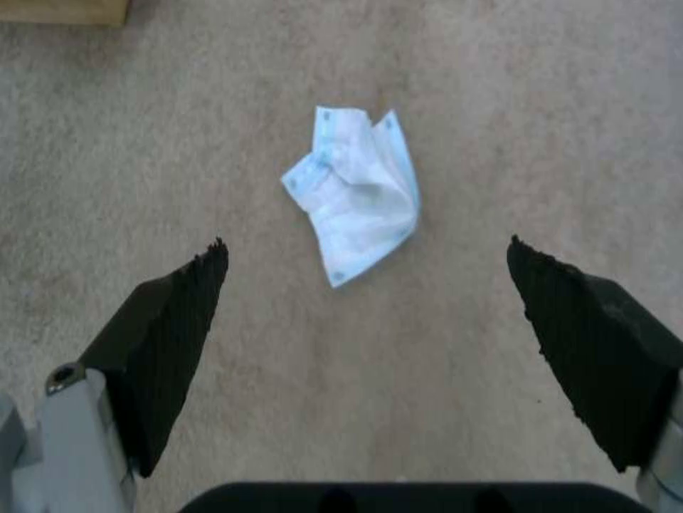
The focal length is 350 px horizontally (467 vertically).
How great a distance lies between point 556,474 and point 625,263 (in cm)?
15.4

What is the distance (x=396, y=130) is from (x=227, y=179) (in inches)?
5.87

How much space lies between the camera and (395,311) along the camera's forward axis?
27.7cm

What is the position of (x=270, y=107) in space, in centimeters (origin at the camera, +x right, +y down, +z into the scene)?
(-6.3, -10.0, 30.8)

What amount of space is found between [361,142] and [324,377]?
0.484ft

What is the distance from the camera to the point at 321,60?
324 mm

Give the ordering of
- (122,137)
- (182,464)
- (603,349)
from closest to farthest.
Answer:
(603,349) < (182,464) < (122,137)

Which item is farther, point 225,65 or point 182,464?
point 225,65

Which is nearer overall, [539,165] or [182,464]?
[182,464]

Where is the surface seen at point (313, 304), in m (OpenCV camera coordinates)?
(-0.022, 0.028, 0.273)

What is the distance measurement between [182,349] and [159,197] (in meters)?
0.224

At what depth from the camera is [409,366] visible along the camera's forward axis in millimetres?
269

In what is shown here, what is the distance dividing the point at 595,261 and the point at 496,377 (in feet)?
0.407

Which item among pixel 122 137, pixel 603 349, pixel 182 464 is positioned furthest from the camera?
pixel 122 137

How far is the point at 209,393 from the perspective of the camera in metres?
0.253

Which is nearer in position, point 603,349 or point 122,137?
point 603,349

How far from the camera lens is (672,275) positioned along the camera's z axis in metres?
0.304

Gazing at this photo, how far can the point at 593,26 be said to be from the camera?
36.2 cm

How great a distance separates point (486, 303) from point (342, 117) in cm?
16.9

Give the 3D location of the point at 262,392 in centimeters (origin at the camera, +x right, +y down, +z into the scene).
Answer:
(-5.8, 7.5, 25.6)

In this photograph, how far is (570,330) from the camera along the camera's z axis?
96 millimetres

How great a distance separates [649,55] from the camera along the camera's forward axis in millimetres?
359

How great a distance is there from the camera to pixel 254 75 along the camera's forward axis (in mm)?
314
